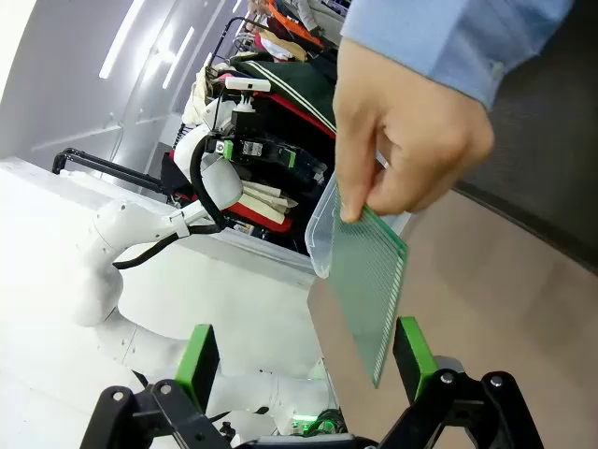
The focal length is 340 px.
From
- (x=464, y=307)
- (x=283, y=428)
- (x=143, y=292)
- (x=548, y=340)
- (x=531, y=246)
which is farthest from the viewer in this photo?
(x=143, y=292)

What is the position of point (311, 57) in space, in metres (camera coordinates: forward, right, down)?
(2.945, 0.113, -1.662)

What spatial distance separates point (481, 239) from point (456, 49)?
0.34m

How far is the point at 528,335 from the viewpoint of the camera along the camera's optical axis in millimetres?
284

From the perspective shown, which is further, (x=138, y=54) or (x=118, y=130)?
(x=118, y=130)

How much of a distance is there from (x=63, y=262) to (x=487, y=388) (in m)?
2.11

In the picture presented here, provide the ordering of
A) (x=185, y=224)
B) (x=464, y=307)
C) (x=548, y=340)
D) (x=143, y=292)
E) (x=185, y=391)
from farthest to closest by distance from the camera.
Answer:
(x=143, y=292)
(x=185, y=224)
(x=464, y=307)
(x=548, y=340)
(x=185, y=391)

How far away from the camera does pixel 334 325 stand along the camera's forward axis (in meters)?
0.69

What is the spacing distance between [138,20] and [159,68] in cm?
138.2

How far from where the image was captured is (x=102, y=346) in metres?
0.64

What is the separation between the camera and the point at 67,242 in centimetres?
160.1

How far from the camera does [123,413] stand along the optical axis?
89mm

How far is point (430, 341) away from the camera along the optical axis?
42.2cm

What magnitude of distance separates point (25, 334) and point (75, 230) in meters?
0.97

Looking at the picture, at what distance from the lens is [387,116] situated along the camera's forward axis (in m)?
0.16

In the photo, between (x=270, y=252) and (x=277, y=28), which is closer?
(x=270, y=252)

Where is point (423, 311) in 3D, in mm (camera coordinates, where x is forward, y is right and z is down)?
(459, 180, 116)

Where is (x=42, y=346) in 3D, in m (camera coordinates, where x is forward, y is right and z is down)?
(1.749, -1.778, 0.796)

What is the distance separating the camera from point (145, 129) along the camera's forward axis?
15.003 feet

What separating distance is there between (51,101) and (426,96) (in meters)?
2.69

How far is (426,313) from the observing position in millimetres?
452

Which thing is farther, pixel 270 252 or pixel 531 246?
pixel 270 252

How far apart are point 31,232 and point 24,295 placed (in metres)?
0.46
